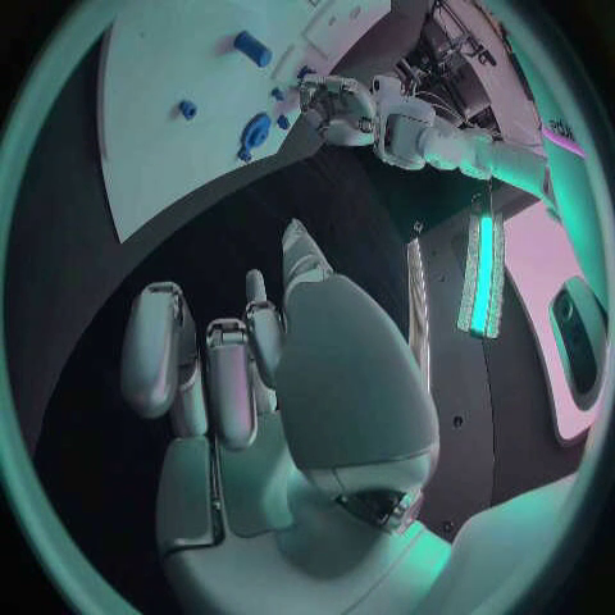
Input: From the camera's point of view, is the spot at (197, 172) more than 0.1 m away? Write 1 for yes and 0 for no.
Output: 1
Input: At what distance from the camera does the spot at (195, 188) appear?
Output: 0.23 m.
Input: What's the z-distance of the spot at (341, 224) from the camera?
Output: 1.31 m.
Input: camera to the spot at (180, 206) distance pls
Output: 0.24 m.
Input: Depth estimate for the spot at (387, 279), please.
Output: 1.60 m.
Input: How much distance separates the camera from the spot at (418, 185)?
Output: 2.04 m.
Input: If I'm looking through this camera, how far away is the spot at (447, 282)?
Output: 1.53 m.
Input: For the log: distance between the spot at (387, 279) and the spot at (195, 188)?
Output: 1.72 m.
